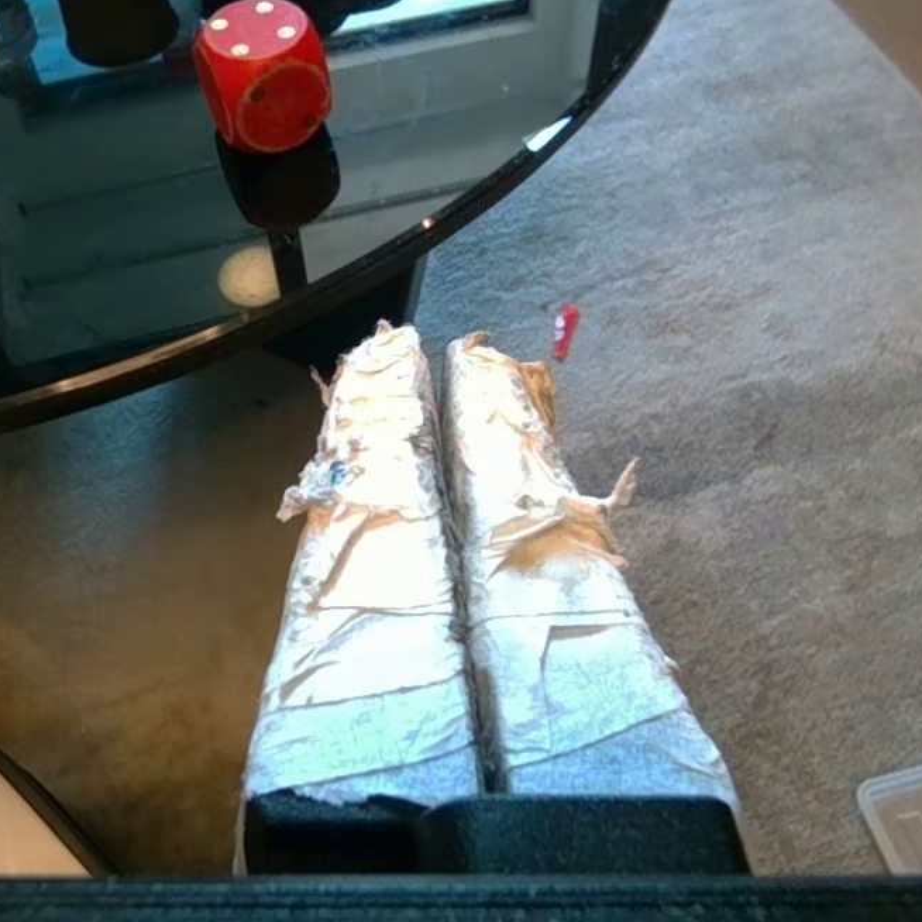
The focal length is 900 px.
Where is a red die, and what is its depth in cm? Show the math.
Location: (261, 59)
Endpoints: (204, 90), (324, 60)
Span in pixels = sqrt((324 - 204)**2 + (90 - 60)**2) = 124 px
Physical span ~ 5.2 cm
Distance = focal length * physical span / span in pixels = 900 * 5.2 / 124 = 37.7 cm
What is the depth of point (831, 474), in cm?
77.7
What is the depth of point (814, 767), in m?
0.65
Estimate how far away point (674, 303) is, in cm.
88.7
